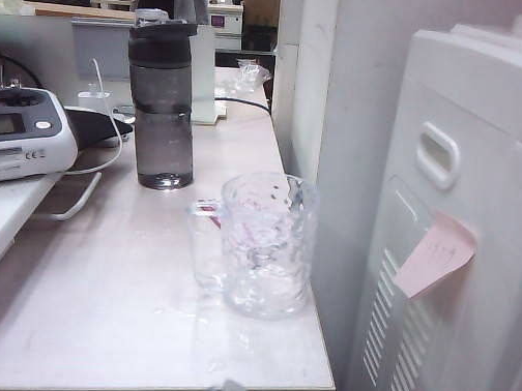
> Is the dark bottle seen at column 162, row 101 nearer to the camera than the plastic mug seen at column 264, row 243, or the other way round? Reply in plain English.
The plastic mug is closer.
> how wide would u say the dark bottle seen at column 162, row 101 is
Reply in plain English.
I'd say 66 mm.
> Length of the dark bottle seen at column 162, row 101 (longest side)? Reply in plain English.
I'd put the dark bottle seen at column 162, row 101 at 194 mm.
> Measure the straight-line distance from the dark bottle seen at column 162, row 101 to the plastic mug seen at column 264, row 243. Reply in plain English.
approx 281 mm
